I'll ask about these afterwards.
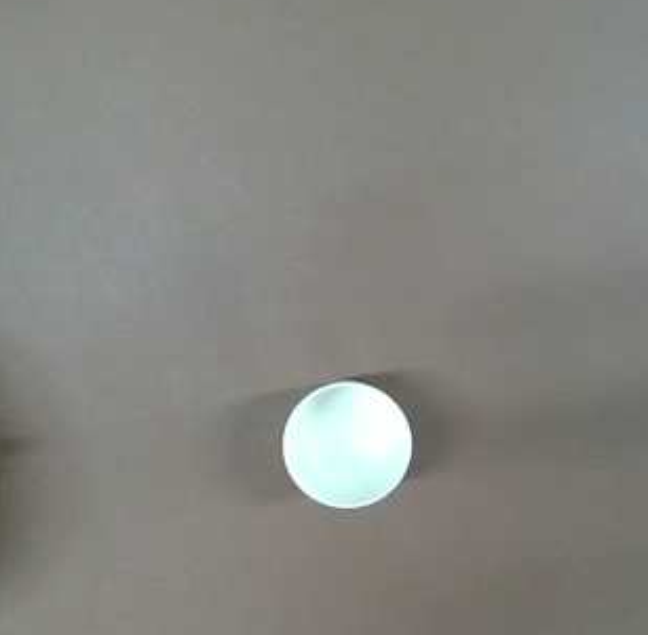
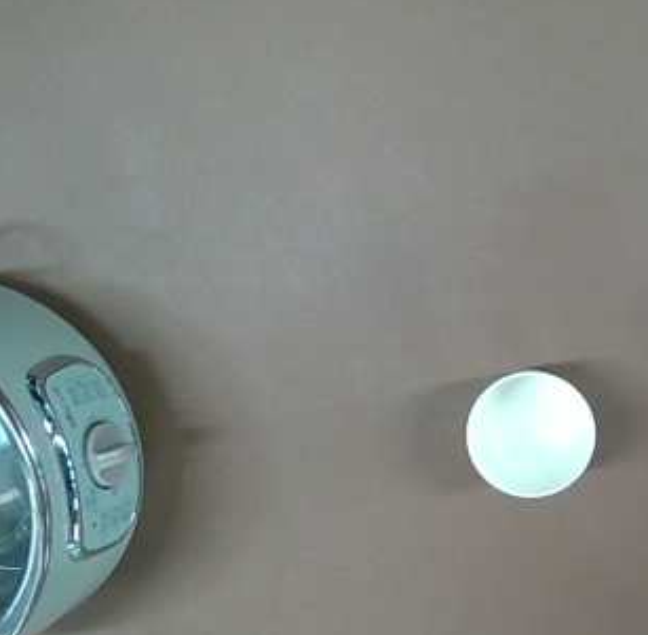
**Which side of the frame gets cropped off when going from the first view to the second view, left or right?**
right

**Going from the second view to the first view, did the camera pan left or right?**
right

